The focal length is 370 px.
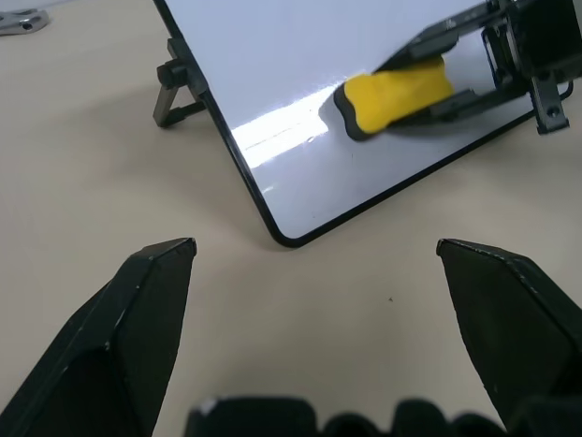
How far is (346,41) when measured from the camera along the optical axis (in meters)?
0.224

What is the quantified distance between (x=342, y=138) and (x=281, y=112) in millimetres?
40

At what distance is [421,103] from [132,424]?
0.683 ft

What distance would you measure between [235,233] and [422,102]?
0.132m

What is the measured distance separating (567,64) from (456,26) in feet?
0.190

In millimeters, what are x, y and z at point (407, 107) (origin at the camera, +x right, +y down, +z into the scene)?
(67, -64, 212)

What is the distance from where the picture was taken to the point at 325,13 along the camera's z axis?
22.1 cm

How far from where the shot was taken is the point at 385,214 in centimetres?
22.0

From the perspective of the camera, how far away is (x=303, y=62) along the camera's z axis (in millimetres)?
214

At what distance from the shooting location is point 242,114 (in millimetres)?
199

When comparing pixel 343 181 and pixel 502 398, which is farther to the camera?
pixel 343 181

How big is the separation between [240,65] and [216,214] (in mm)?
85

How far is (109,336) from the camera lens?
0.059 m

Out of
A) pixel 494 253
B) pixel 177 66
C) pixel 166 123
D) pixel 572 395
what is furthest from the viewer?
pixel 166 123

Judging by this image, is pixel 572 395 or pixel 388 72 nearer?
pixel 572 395

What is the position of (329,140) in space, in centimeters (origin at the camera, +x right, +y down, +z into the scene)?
(2.3, -4.5, 21.5)

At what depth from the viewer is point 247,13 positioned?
0.205 metres

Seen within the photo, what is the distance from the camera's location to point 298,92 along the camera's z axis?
8.31 inches

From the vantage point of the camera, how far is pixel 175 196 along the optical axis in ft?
0.736

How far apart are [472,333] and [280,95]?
0.162 meters

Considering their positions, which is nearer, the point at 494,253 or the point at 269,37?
the point at 494,253

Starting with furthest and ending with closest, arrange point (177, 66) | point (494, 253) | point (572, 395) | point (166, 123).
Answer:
point (166, 123)
point (177, 66)
point (494, 253)
point (572, 395)

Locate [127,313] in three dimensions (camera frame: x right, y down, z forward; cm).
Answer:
(-2.8, 1.6, 6.2)
